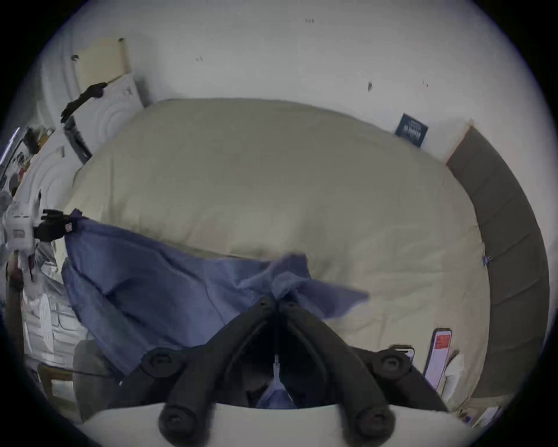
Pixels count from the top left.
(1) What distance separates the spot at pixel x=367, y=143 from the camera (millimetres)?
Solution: approx. 514 millimetres
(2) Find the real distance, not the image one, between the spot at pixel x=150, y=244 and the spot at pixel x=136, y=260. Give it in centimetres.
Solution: approx. 4.7 centimetres
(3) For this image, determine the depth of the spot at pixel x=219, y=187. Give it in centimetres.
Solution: approx. 35.5 centimetres
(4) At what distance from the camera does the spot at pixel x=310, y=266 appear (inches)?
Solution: approx. 11.0 inches
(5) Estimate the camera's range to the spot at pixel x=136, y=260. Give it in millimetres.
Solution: approx. 248 millimetres
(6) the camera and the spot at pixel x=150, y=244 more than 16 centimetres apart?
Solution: yep
